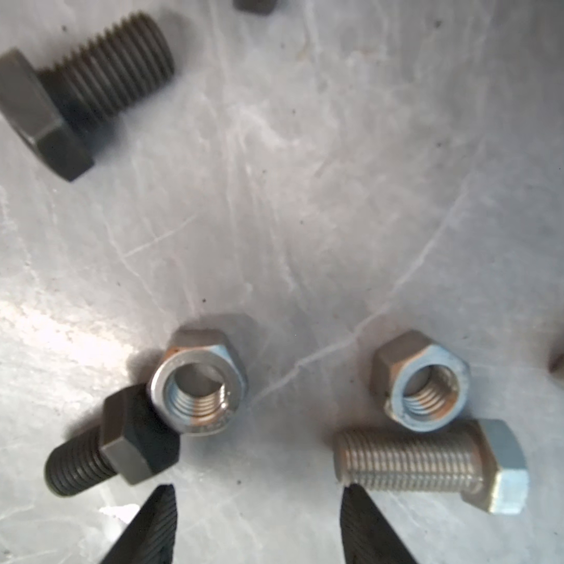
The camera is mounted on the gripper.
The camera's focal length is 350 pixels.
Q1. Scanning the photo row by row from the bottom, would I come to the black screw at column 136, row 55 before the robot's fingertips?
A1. no

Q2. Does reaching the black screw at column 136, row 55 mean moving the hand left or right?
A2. left

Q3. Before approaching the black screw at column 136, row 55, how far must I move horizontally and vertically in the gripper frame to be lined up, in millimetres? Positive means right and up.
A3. (-23, 97)

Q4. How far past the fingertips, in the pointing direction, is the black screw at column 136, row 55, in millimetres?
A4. 23

